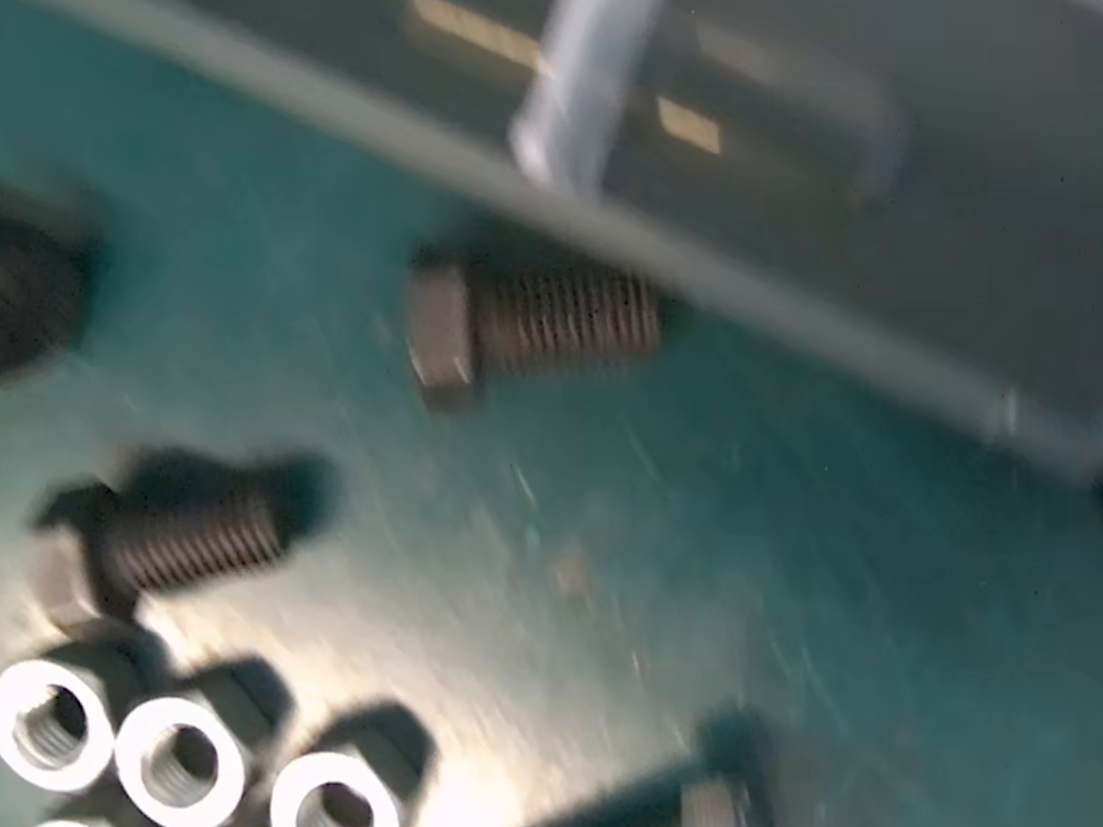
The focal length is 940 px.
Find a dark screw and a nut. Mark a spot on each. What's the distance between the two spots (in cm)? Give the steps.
Dark screw: pixel (543, 318), depth ≈ 15.3 cm
Nut: pixel (196, 733), depth ≈ 18.4 cm
Offset across the image ≈ 9.7 cm
Depth offset = 18.4 - 15.3 = 3.1 cm
Total distance = √(offset across the image² + depth offset²) = √(9.7² + 3.1²) = 10.2 cm
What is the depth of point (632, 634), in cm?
17.3
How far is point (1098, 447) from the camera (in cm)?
12.0
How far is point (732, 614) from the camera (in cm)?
17.0
